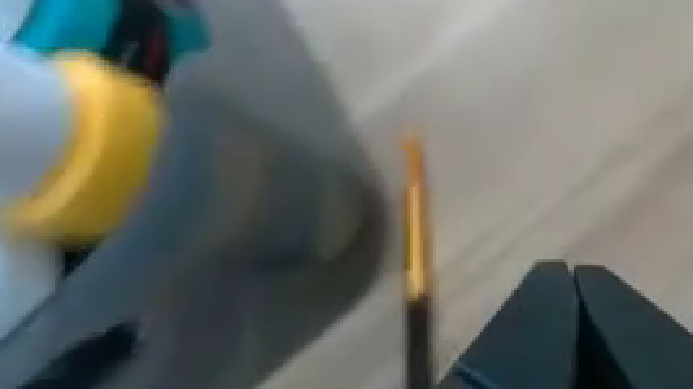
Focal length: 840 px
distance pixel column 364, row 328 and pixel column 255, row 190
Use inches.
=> 2.0 inches
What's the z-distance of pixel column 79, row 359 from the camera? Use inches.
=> 6.5 inches
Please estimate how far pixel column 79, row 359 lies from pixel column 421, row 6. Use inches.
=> 4.7 inches
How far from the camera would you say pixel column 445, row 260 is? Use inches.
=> 7.9 inches
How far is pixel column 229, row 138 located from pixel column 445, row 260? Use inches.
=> 2.3 inches
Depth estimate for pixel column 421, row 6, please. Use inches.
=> 8.8 inches
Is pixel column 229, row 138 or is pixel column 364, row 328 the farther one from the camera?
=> pixel column 364, row 328
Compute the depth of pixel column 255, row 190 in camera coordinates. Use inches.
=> 6.9 inches
